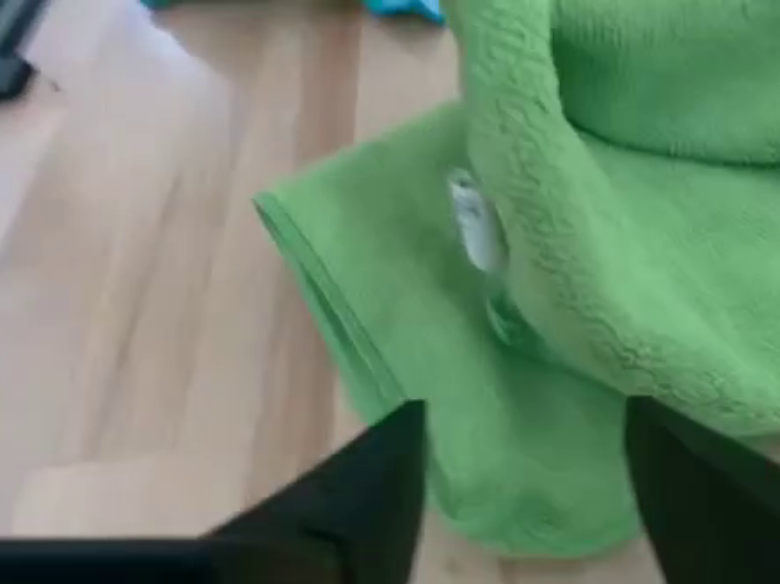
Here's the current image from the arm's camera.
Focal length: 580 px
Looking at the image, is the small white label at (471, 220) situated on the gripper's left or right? For the small white label at (471, 220), it's left.
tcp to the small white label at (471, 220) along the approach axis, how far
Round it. Around 3 cm to go.
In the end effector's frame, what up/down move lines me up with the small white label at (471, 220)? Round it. Move the gripper 3 cm up.
